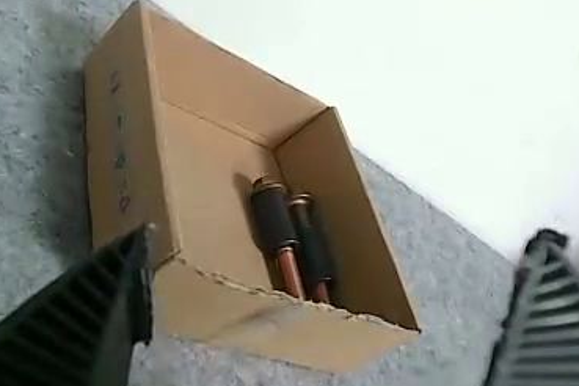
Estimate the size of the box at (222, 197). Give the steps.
Actual size ≈ 18.4 cm
Edges: (147, 4), (287, 362)
Size in the image = sqrt((287 - 147)^2 + (362 - 4)^2) = 384 px
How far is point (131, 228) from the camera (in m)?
0.275
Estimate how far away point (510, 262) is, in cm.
60.4
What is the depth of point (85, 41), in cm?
38.9
